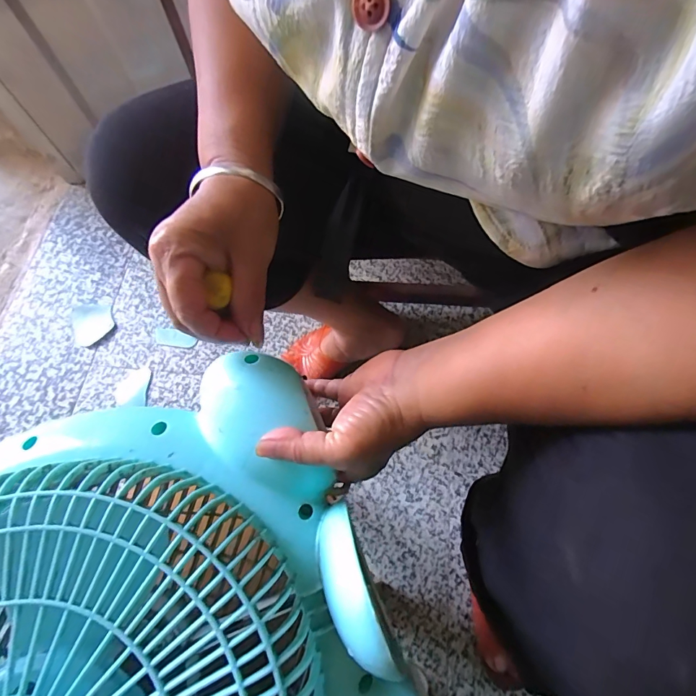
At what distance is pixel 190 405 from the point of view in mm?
647

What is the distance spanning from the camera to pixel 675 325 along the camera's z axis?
0.165m

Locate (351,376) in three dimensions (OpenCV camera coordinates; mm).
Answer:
(3, 21, 305)

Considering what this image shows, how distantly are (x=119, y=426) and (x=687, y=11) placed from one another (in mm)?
323

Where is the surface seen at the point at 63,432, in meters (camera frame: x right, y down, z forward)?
(-0.194, 0.058, 0.278)

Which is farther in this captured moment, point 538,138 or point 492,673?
point 492,673

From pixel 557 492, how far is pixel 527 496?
27 millimetres

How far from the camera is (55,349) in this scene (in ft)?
2.303

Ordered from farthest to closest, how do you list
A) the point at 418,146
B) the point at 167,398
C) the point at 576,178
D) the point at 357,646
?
1. the point at 167,398
2. the point at 357,646
3. the point at 418,146
4. the point at 576,178

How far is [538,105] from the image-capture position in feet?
0.383

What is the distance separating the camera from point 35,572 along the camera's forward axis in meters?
0.193

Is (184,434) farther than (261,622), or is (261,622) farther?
(184,434)

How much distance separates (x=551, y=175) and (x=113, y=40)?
2.582 ft

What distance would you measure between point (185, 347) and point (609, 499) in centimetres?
64.3

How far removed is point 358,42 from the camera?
138mm

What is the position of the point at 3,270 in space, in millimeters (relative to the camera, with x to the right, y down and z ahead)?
(-668, -150, 788)

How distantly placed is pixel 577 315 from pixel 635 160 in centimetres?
9.5

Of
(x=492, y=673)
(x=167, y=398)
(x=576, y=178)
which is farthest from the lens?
(x=167, y=398)

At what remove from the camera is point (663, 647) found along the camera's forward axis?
0.150m

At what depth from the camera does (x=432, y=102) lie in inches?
5.44

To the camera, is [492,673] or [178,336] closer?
[492,673]

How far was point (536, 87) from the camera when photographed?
0.115m

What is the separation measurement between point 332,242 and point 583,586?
0.298 m
